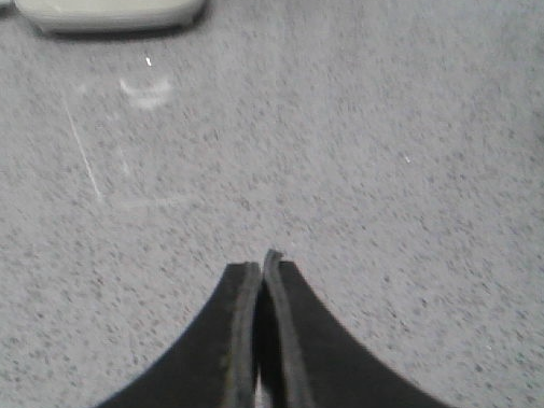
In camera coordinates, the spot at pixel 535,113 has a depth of 0.357 meters.
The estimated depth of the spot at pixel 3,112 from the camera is 0.349 meters.
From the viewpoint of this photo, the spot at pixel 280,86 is 0.373 meters away.
